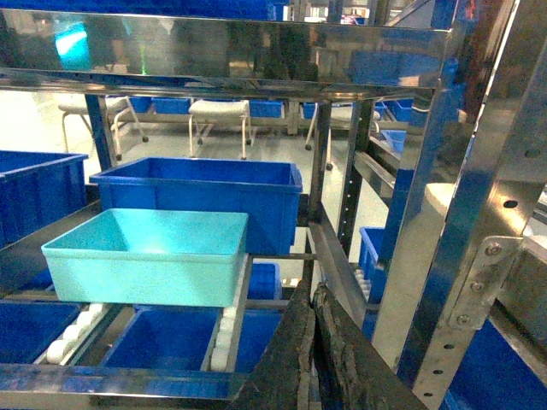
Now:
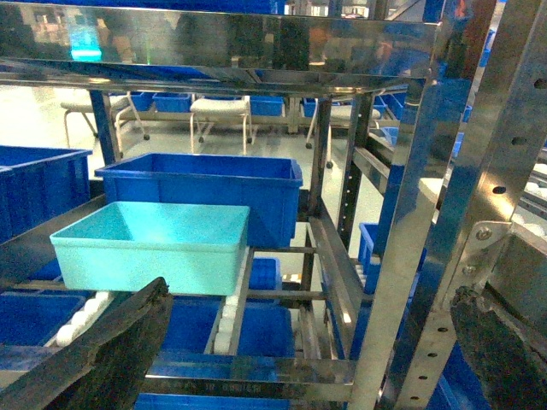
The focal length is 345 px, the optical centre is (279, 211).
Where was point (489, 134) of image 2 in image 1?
[500, 145]
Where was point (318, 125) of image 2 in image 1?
[318, 127]
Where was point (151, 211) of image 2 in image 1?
[147, 218]
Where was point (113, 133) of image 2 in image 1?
[109, 137]
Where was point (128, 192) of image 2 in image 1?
[124, 199]
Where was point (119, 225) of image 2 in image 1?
[114, 233]
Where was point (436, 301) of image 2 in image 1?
[442, 316]
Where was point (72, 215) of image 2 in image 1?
[66, 223]
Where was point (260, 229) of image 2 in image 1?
[259, 236]
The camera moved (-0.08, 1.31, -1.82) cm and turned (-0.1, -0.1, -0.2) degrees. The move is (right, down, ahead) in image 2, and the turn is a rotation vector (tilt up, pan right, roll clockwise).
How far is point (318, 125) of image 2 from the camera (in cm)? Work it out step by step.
In image 1: (318, 127)
Lens distortion: small
With the camera's turn undone = (318, 127) rotated by (0.1, 0.1, 0.2) degrees = (319, 126)
Disparity in x = 319 − 318 = 1 px, too small to triangulate
Estimated depth ≈ 81.3 cm
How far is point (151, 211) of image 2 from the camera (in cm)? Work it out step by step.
In image 1: (147, 218)
Lens distortion: small
With the camera's turn undone = (147, 218) rotated by (0.1, 0.1, 0.2) degrees = (148, 217)
Disparity in y = 217 − 211 = 6 px, too small to triangulate
Estimated depth ≈ 81.1 cm
